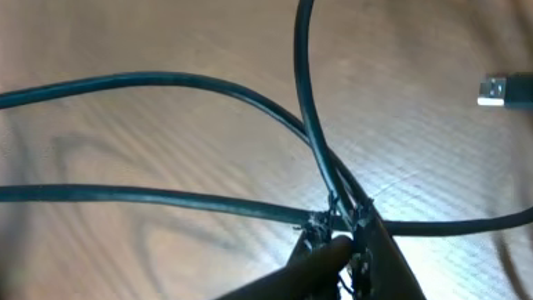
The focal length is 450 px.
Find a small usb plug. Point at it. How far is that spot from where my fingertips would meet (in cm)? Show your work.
Where the fingertips would meet: at (329, 262), depth ~ 9.5 cm
Small usb plug: at (522, 91), depth ~ 20.2 cm
Ahead = object depth - fingertip depth = 20.2 - 9.5 = 10.7 cm
Right of the fingertips ~ 8.7 cm
Down from the fingertips ~ -3.7 cm
Straight-line distance = sqrt(ahead**2 + right**2 + down**2) = sqrt(10.7**2 + 8.7**2 + (-3.7)**2) = 14.3 cm
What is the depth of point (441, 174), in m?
0.220
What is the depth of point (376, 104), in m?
0.240
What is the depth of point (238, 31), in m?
0.290
